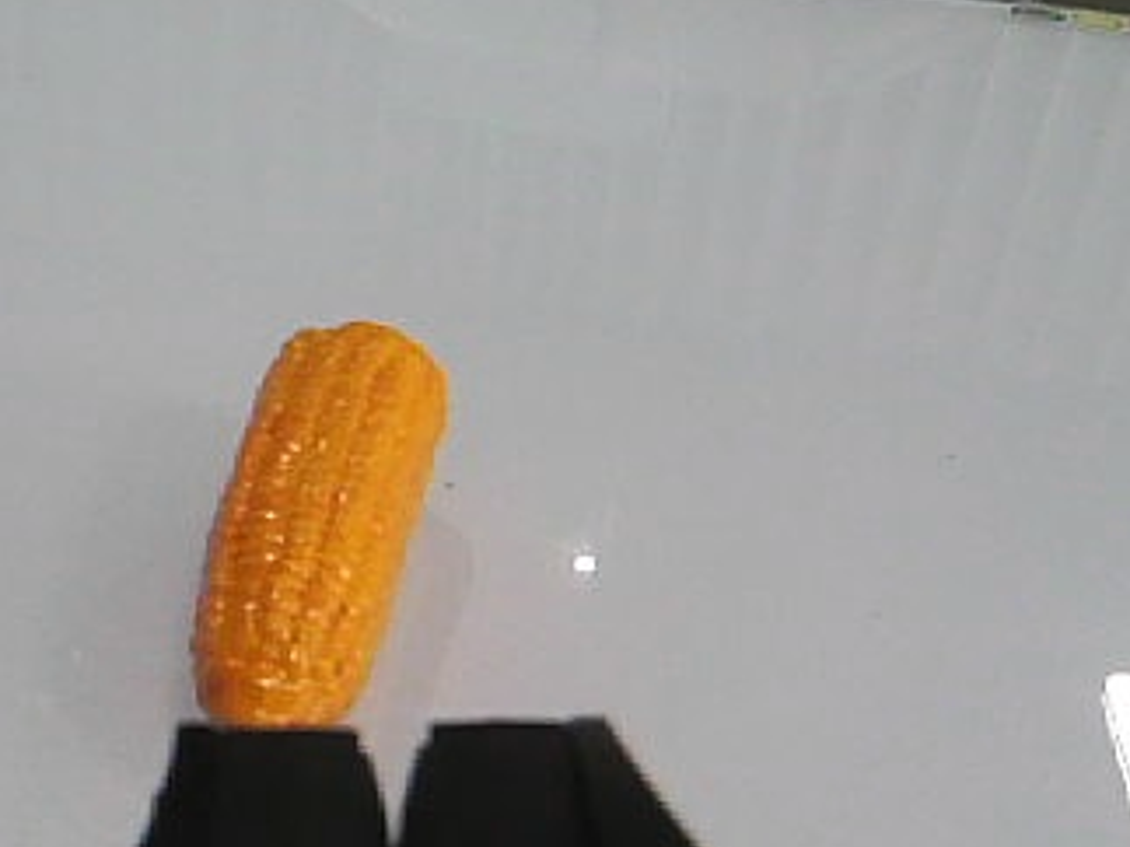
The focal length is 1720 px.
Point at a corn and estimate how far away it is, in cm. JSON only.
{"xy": [351, 411], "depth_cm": 39.7}
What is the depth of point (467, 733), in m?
0.113
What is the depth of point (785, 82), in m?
0.733
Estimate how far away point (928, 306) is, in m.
0.562
